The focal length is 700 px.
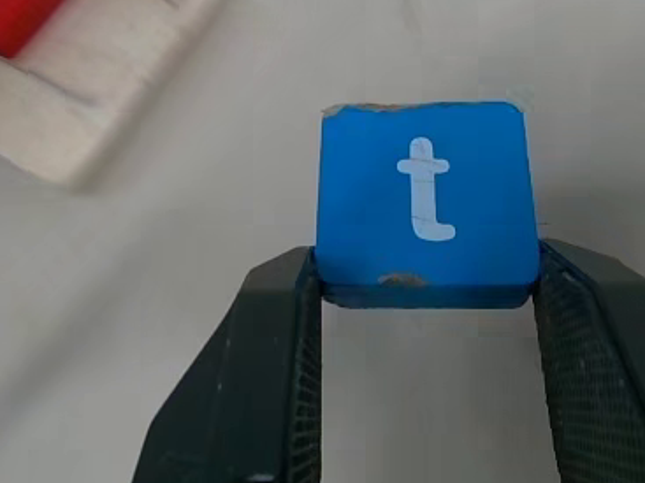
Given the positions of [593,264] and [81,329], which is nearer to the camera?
[593,264]

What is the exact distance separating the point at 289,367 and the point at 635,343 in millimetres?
35

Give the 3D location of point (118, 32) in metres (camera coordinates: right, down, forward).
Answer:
(-0.048, -0.049, 0.162)

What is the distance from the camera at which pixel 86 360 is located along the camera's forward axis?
0.138 metres

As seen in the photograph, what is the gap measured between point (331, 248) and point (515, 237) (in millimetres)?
25

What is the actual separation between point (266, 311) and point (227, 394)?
0.013m

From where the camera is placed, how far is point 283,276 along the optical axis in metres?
0.087

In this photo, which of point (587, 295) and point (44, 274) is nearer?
point (587, 295)

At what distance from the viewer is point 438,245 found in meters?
0.093

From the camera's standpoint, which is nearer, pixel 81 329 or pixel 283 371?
pixel 283 371

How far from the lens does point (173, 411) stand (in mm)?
67

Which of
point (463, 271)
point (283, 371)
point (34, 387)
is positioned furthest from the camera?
point (34, 387)

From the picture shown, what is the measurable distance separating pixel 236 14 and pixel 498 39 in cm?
6.1

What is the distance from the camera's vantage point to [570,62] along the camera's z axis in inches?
5.46

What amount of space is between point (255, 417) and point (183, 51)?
115 mm

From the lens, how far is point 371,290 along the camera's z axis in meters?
0.093

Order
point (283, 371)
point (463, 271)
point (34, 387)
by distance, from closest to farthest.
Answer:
point (283, 371) < point (463, 271) < point (34, 387)

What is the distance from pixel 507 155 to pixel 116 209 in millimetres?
87

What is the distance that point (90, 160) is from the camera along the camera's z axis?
15.3 cm

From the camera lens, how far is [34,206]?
154 mm

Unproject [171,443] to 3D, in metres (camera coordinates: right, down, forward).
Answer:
(-0.014, 0.018, 0.064)

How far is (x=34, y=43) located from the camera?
0.164 meters

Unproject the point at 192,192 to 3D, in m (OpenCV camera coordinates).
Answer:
(-0.027, -0.010, 0.146)
